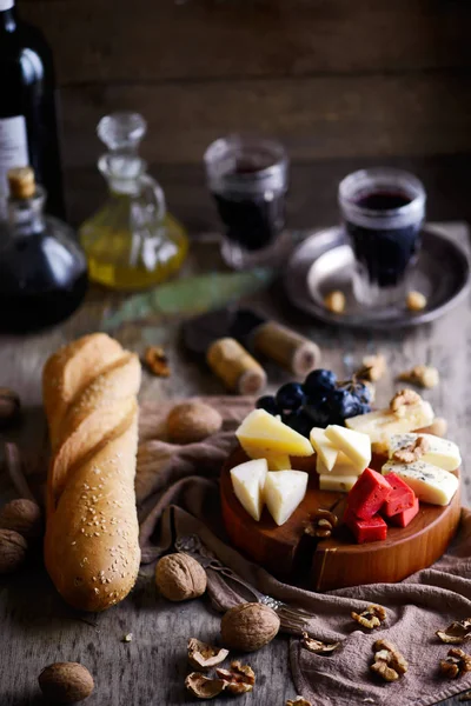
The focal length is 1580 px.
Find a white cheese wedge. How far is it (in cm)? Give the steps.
Position in the image: (391, 424)
Edges: (349, 428), (433, 414)
Size in pixels = √((433 − 349)² + (428 − 414)²) = 85 px
True size ≈ 5.8 cm
Depth = focal length × true size ÷ size in pixels = 1580 × 5.8 ÷ 85 = 107.8 cm
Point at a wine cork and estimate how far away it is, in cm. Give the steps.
Position in the image: (286, 347)
Edges: (254, 331), (318, 365)
Size in pixels = √((318 − 254)² + (365 − 331)²) = 72 px
True size ≈ 5.6 cm
Depth = focal length × true size ÷ size in pixels = 1580 × 5.6 ÷ 72 = 122.9 cm
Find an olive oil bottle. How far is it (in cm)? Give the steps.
Position in the image: (130, 214)
Edges: (120, 113), (139, 287)
Size in pixels = √((139 − 120)² + (287 − 113)²) = 175 px
True size ≈ 14.6 cm
Depth = focal length × true size ÷ size in pixels = 1580 × 14.6 ÷ 175 = 131.8 cm
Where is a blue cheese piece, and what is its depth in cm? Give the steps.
Position in the image: (425, 480)
Edges: (385, 464), (455, 492)
Size in pixels = √((455 − 385)² + (492 − 464)²) = 75 px
True size ≈ 4.9 cm
Depth = focal length × true size ÷ size in pixels = 1580 × 4.9 ÷ 75 = 103.2 cm
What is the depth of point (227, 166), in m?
1.332
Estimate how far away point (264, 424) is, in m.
1.054
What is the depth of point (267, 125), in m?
1.439
